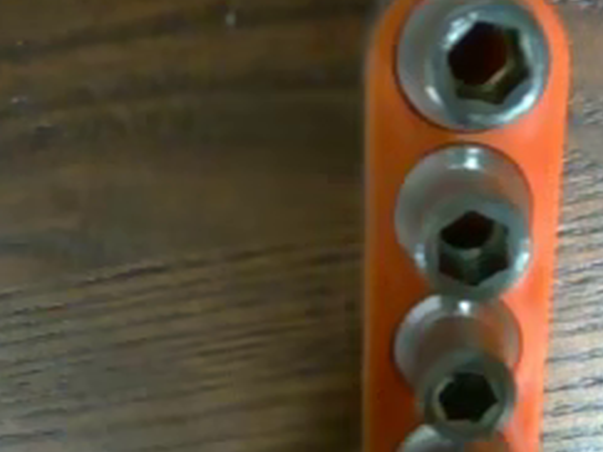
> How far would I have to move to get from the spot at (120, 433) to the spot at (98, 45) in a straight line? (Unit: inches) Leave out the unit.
1.6
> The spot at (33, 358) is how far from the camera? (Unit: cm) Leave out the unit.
8.9
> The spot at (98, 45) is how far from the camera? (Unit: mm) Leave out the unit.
79
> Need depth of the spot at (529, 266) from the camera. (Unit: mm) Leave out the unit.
71
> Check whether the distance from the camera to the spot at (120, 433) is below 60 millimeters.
no
